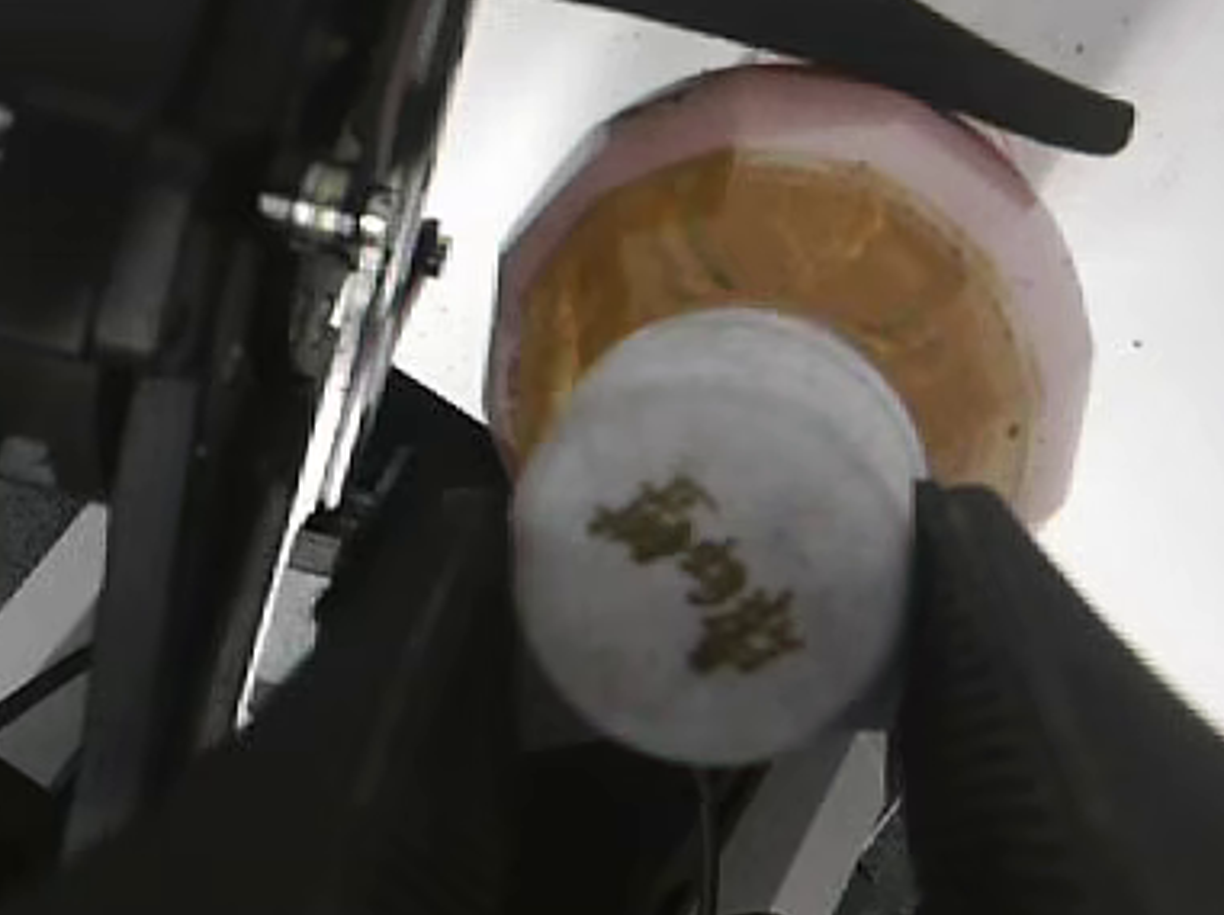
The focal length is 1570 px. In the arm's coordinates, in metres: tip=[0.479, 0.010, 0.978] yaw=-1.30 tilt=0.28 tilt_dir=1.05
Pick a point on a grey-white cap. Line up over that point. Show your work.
Grey-white cap: at (714, 499)
Where the gripper would land: (719, 610)
Gap right in the picture ≈ 0.000 m
Gap up in the picture ≈ 0.012 m
Picture right, in the arm's axes = (cos(yaw), sin(yaw)) = (cos(-1.30), sin(-1.30)) = (0.267, -0.964)
Picture up, in the arm's axes = (-sin(yaw), cos(yaw)) = (0.964, 0.267)
Move = gap right * picture right + gap up * picture up = 0.000 * (0.267, -0.964) + 0.012 * (0.964, 0.267) = (0.012, 0.003) m
Goal = tip + move = (0.479, 0.010) + (0.012, 0.003) = (0.491, 0.013) m
Length of the move = sqrt(0.012^2 + 0.003^2) = 0.012 m
Lined up to begin with (within 0.02 m)? 0.012 < 0.02, so yes
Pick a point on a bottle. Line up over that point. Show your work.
Bottle: at (714, 284)
Where the gripper would land: (719, 610)
Gap right in the picture ≈ -0.006 m
Gap up in the picture ≈ 0.020 m
Picture right, in the arm's axes = (cos(yaw), sin(yaw)) = (cos(-1.30), sin(-1.30)) = (0.267, -0.964)
Picture up, in the arm's axes = (-sin(yaw), cos(yaw)) = (0.964, 0.267)
Move = gap right * picture right + gap up * picture up = -0.006 * (0.267, -0.964) + 0.020 * (0.964, 0.267) = (0.018, 0.011) m
Goal = tip + move = (0.479, 0.010) + (0.018, 0.011) = (0.497, 0.021) m
Length of the move = sqrt(0.018^2 + 0.011^2) = 0.021 m
Lined up to begin with (within 0.02 m)? 0.021 >= 0.02, so no
